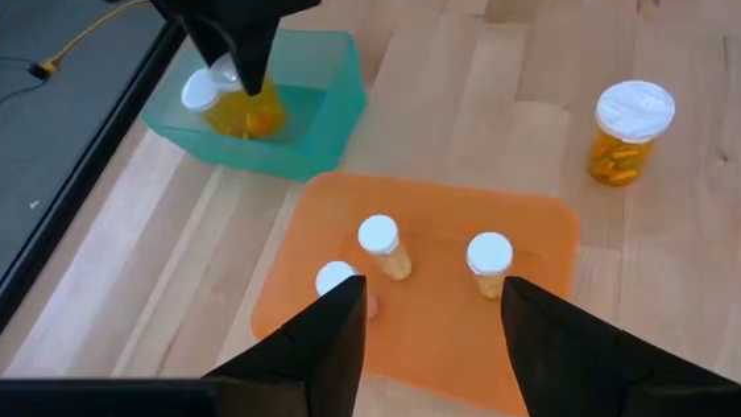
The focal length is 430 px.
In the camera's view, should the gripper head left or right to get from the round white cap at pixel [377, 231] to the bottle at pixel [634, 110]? right
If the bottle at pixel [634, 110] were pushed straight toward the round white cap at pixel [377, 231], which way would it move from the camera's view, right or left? left
